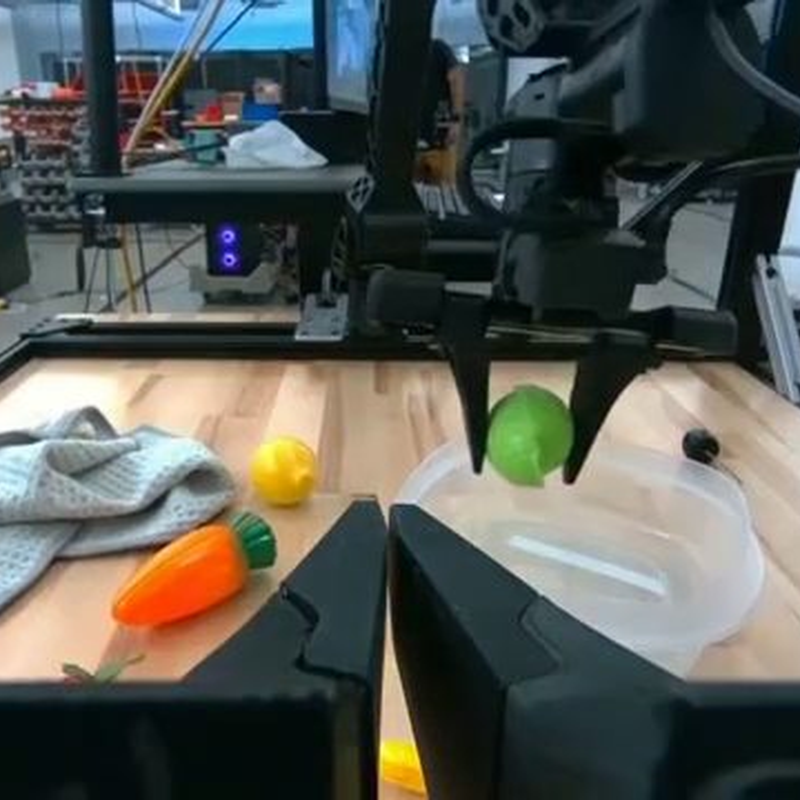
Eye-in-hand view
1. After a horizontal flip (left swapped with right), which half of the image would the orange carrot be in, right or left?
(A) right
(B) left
A
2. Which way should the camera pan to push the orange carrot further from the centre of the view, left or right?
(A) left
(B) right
B
